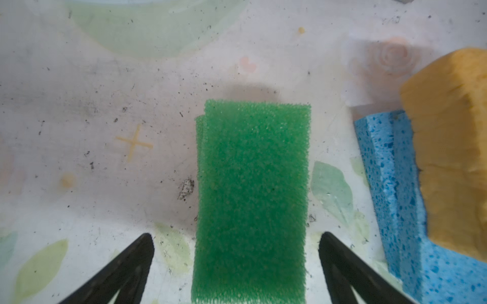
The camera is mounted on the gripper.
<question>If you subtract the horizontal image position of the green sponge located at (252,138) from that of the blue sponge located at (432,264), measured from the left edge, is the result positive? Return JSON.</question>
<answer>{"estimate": "yes"}</answer>
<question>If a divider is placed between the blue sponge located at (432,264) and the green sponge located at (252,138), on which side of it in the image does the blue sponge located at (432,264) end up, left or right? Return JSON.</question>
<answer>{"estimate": "right"}</answer>
